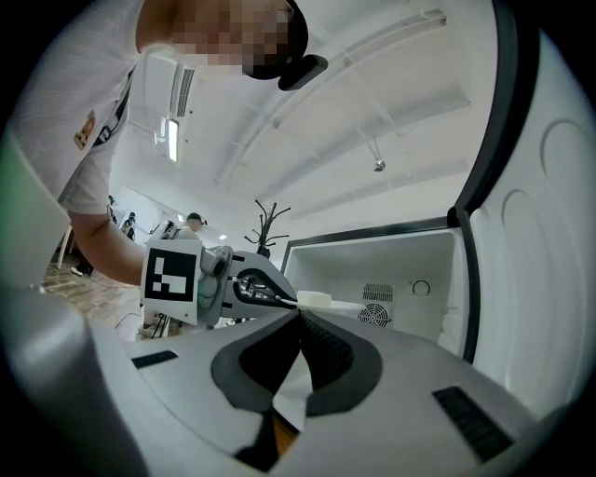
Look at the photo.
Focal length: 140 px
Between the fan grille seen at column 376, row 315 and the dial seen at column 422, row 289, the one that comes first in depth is the dial.
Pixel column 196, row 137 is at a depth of 2.74 m.
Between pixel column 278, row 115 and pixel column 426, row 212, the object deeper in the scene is pixel column 426, row 212.
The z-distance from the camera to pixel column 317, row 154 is 3.11 m.
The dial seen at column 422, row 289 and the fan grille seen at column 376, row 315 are 0.15 m apart.
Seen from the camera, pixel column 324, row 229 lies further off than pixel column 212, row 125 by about 3.25 m.
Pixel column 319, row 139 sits 2.73 m from the camera.
